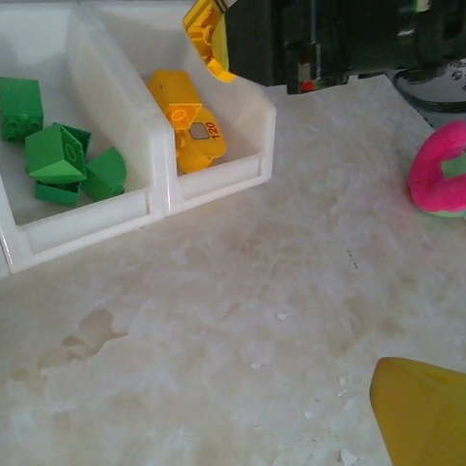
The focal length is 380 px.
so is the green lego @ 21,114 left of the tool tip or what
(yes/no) yes
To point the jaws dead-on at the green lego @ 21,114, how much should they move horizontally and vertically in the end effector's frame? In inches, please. 5 inches left / 1 inch up
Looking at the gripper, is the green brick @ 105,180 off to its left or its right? left
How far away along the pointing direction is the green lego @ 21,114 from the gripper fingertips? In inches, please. about 9 inches
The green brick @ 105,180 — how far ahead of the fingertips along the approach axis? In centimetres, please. about 21 centimetres
